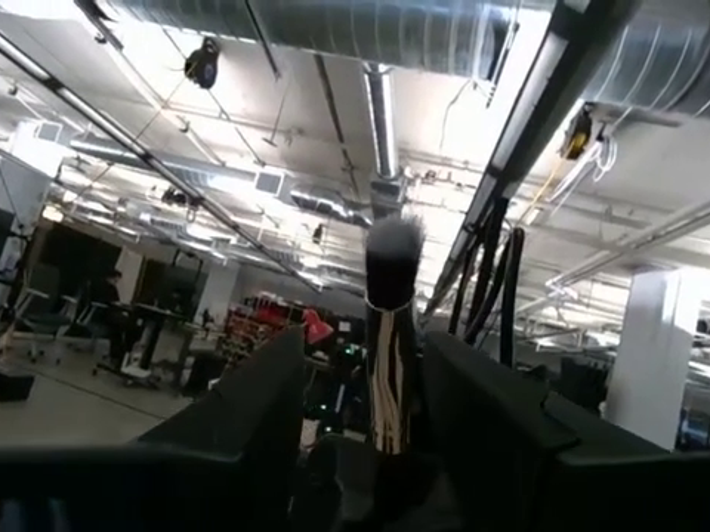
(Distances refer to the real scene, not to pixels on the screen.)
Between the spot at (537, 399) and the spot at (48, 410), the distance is 460 centimeters.
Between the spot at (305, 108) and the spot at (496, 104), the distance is 155 centimeters.
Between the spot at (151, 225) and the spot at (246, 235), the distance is 105 centimeters.
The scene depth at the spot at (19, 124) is 453 centimeters.
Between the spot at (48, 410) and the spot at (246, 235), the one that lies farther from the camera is the spot at (246, 235).
